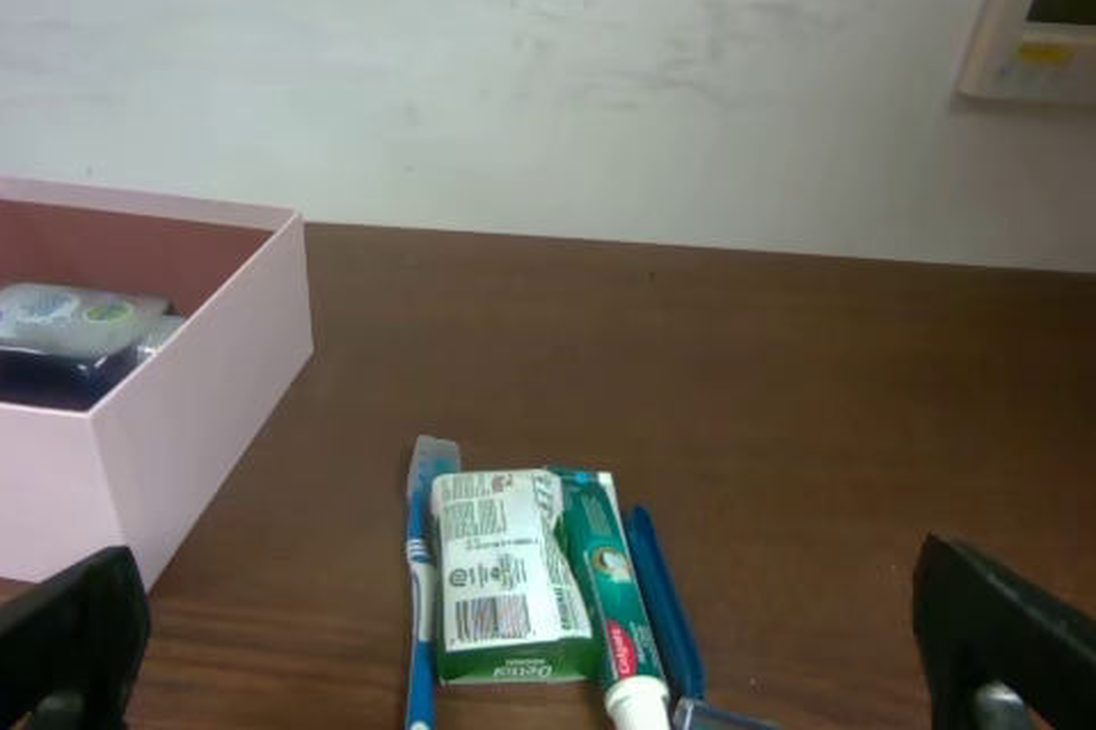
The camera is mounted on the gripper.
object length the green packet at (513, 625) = 83 millimetres
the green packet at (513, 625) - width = 49 millimetres
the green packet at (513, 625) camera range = 253 millimetres
